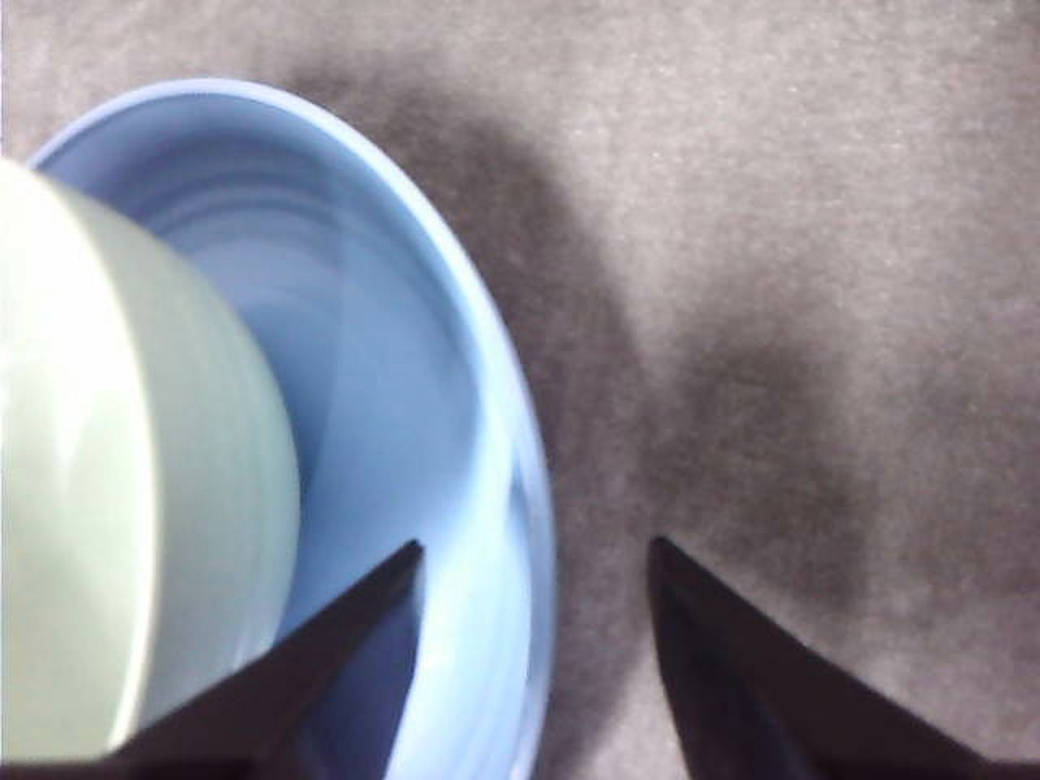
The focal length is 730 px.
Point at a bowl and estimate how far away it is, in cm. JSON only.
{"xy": [153, 480], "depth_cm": 10.4}
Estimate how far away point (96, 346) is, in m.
0.180
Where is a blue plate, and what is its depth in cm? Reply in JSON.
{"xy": [369, 312], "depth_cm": 16.4}
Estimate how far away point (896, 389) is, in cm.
11.8
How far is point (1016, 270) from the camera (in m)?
0.111
